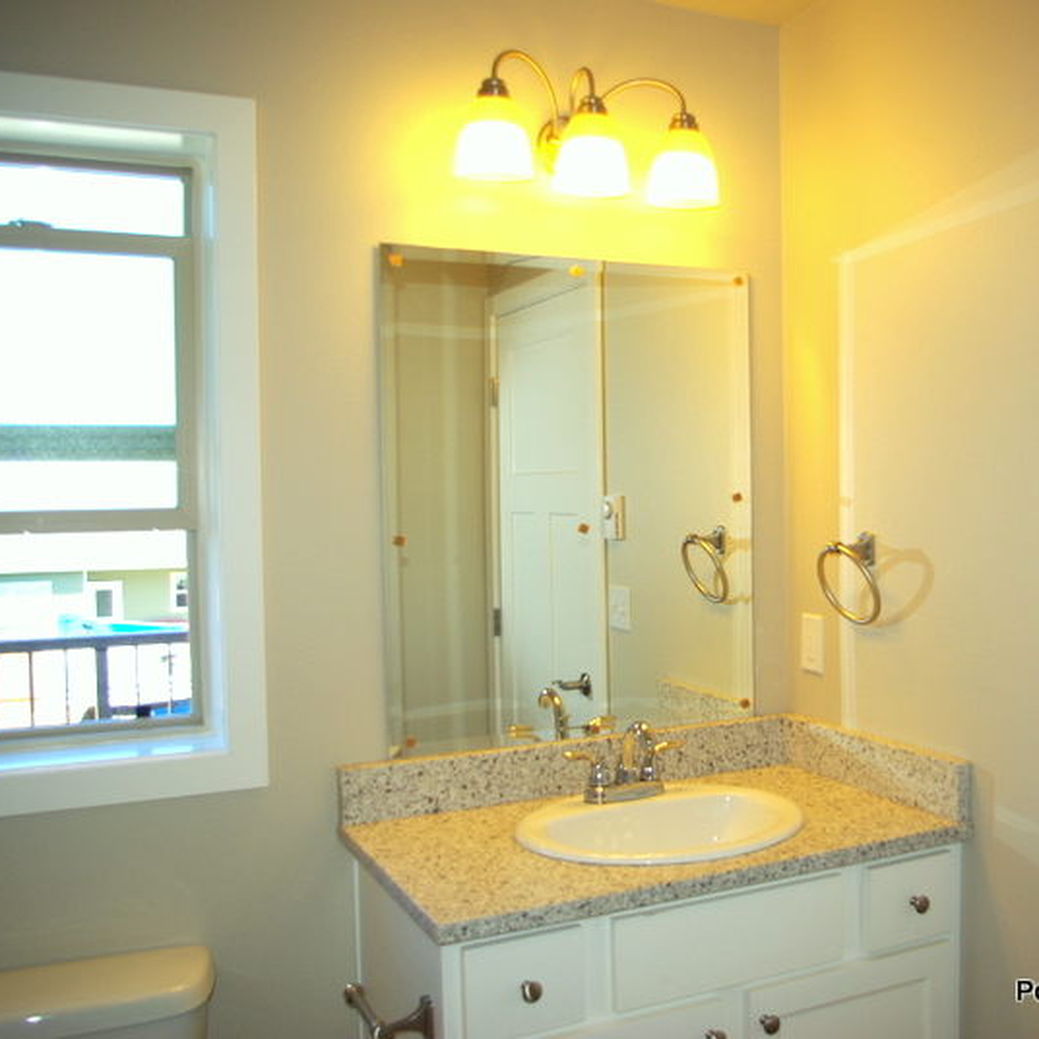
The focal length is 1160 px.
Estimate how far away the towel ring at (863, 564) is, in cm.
221.8
